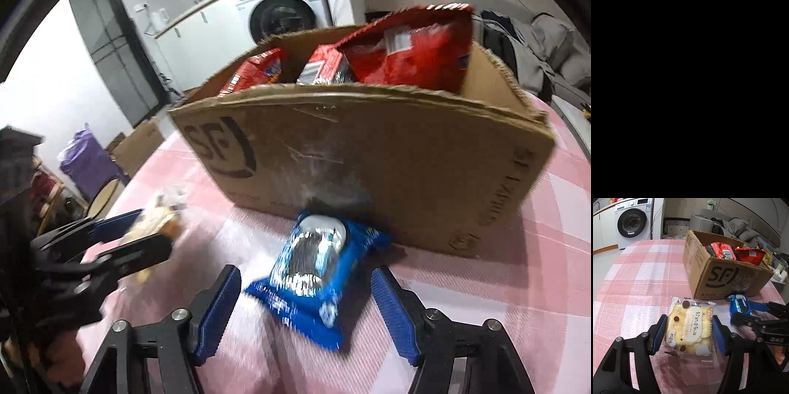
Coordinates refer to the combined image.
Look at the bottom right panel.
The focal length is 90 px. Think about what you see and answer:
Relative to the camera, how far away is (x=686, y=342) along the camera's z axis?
95 mm

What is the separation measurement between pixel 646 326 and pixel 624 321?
54 mm

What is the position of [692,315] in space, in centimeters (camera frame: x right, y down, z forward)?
(0.2, 2.3, 11.1)

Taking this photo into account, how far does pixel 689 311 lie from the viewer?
0.374ft

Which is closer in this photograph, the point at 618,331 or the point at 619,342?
the point at 619,342

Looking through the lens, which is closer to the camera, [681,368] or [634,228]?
[681,368]

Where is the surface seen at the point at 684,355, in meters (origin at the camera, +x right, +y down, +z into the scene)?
(-0.008, 0.072, 0.094)

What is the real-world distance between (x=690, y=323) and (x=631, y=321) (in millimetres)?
133

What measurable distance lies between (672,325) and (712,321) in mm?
47

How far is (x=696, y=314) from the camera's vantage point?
0.366 feet

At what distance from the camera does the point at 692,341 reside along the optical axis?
0.096m

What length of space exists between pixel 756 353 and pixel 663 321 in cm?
9.7

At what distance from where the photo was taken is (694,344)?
0.095 m

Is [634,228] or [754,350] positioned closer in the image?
[754,350]

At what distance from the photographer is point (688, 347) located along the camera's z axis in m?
0.094

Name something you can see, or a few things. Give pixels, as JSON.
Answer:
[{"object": "cardboard box", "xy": [723, 276]}]

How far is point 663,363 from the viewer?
11.8 cm
